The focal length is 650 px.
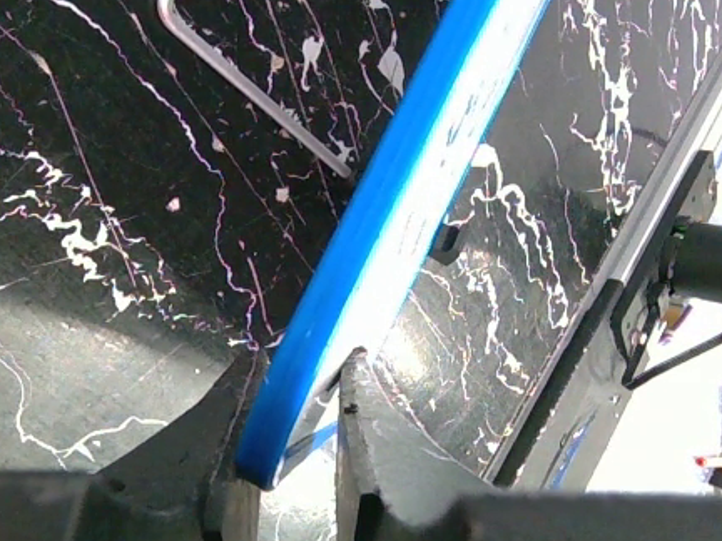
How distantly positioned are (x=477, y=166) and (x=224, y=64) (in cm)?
16.7

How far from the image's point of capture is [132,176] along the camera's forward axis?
0.672ft

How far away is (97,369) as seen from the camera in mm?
208

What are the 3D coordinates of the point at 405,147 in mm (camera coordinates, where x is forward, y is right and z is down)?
(107, 7, -20)

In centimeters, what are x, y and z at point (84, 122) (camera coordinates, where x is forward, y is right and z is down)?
(19.0, -8.3, -4.5)

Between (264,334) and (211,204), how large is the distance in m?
0.06

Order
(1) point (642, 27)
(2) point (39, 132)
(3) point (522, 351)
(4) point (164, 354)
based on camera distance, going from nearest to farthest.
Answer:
(2) point (39, 132) < (4) point (164, 354) < (3) point (522, 351) < (1) point (642, 27)

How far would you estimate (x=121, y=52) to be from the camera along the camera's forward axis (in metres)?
0.19

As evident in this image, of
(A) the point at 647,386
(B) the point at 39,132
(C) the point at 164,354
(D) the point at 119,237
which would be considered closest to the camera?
(B) the point at 39,132

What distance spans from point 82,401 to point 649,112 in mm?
457

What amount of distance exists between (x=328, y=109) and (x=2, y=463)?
174mm

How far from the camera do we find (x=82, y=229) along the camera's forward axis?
19.6cm

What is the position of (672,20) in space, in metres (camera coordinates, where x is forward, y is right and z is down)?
(0.504, 0.230, -0.185)

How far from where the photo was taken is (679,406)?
2.342ft

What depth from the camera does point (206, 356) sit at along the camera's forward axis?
0.789 ft

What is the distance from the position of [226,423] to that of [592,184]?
1.340 feet

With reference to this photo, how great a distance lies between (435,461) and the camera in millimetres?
90

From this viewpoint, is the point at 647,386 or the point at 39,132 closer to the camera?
the point at 39,132

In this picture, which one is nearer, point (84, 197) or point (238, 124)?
point (84, 197)

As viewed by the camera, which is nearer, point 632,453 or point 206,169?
point 206,169

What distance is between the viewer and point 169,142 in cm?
21.3

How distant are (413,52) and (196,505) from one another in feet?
0.86

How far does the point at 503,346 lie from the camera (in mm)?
411
